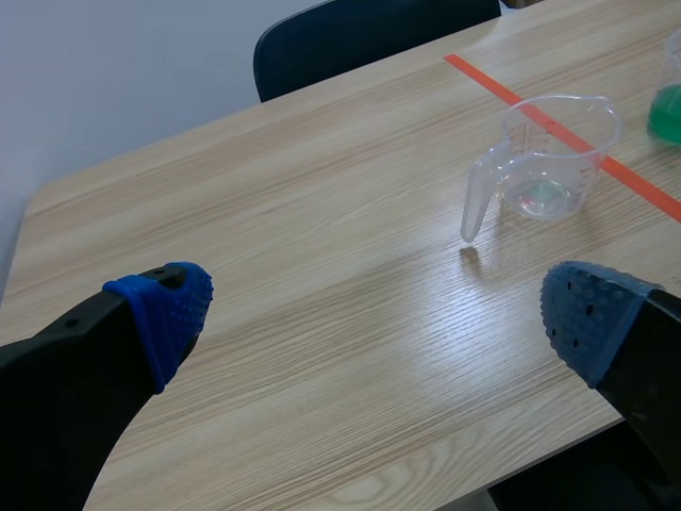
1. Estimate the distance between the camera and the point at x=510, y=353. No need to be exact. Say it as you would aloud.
Thirty-two centimetres
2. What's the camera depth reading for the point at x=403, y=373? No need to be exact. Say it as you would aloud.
Thirty-three centimetres
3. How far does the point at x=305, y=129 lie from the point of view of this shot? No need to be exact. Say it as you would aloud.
Fifty-eight centimetres
